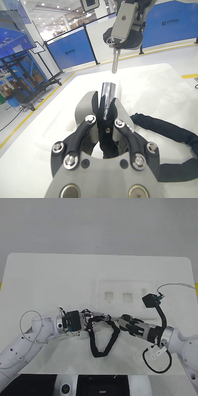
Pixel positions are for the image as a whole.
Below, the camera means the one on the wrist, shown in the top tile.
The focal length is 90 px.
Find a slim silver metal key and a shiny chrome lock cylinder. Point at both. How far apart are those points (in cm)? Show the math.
Slim silver metal key: pixel (115, 61), depth ~ 13.7 cm
Shiny chrome lock cylinder: pixel (108, 97), depth ~ 11.4 cm
Offset across the image ~ 5.7 cm
Depth offset = 13.7 - 11.4 = 2.3 cm
Total distance = sqrt(offset across the image**2 + depth offset**2) = sqrt(5.7**2 + 2.3**2) = 6.1 cm
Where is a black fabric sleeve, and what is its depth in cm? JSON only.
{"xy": [178, 134], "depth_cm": 17.6}
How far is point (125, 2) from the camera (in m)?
0.111
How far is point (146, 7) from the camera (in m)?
0.124
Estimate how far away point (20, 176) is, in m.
0.195
